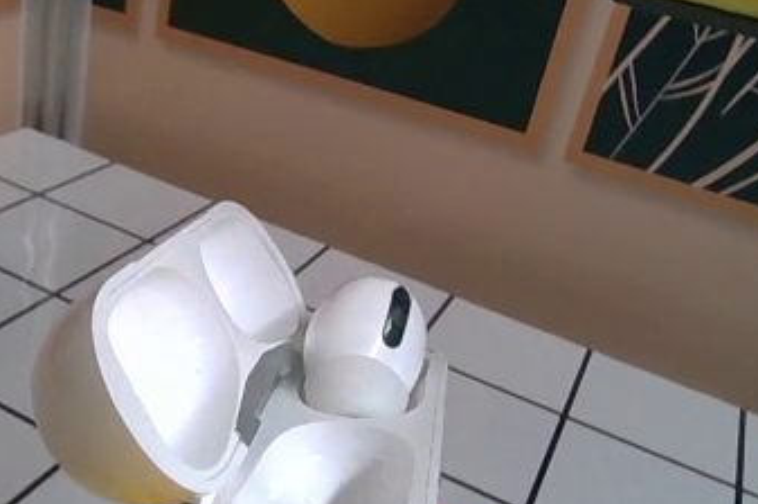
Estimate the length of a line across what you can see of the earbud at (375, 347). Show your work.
Real size ≈ 1.5 cm
Edge pixels: (304, 347), (423, 347)
Size in the image = 423 − 304 = 119 px
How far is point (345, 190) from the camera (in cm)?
72.0
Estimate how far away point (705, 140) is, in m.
0.593
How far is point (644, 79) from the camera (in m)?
0.598
